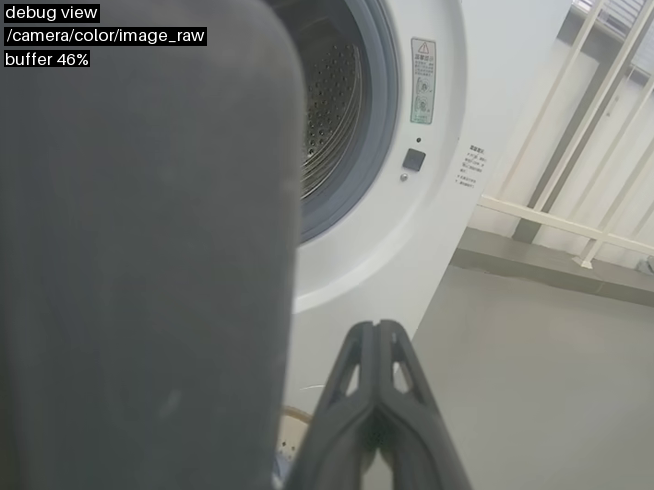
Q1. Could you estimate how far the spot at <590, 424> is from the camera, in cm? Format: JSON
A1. {"value_cm": 95.0}

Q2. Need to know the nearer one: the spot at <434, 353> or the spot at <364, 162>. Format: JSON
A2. {"value": "spot at <364, 162>"}

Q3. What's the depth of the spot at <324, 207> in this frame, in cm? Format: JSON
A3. {"value_cm": 52.7}

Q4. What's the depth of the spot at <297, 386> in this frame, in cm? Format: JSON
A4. {"value_cm": 61.7}

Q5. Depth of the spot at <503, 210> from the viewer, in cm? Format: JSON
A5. {"value_cm": 170.1}

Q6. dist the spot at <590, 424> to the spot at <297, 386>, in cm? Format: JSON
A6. {"value_cm": 76.0}

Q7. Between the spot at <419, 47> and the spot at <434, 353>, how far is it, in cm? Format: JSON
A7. {"value_cm": 74.1}

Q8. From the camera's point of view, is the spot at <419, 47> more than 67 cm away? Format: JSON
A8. {"value": false}

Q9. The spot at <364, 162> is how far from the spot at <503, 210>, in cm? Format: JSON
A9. {"value_cm": 135.0}

